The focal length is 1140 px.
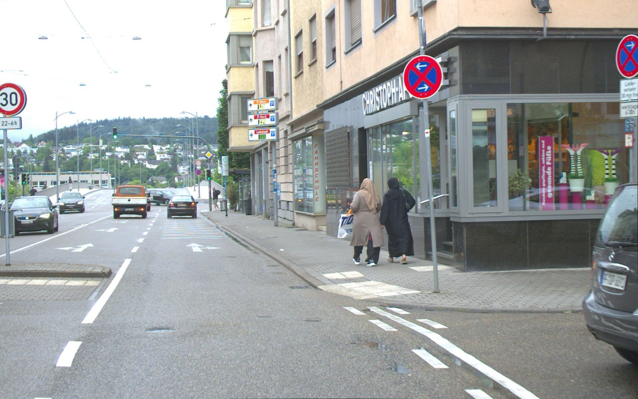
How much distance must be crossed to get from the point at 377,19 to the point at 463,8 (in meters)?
7.84

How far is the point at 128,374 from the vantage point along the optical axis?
924cm

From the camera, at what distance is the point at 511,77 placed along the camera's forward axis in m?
18.0

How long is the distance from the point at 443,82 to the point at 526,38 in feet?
10.1

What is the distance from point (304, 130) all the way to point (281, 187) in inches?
495

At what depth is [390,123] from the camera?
2383 centimetres

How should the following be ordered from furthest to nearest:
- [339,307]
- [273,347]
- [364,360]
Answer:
[339,307] → [273,347] → [364,360]

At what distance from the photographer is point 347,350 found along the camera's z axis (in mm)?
10505

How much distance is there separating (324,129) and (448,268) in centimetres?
1771

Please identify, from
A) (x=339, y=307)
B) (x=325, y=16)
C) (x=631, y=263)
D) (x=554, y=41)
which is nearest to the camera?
(x=631, y=263)

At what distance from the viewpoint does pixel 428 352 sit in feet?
33.4

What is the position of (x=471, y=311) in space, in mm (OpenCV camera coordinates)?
(1894, 1408, 13940)

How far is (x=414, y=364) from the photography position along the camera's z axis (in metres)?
9.48

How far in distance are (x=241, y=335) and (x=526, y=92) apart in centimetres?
835

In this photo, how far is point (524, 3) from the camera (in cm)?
1796

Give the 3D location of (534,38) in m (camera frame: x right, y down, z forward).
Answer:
(3.42, -2.45, 17.91)

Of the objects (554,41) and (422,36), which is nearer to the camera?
(554,41)

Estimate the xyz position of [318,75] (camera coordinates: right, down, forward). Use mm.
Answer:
(48, -3928, 37444)

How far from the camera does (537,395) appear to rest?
8.15m

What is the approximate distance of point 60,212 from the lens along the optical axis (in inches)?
1659

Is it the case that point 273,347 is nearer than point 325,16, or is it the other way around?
point 273,347

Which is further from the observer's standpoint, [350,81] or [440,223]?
[350,81]

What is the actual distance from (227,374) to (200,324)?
10.9 ft
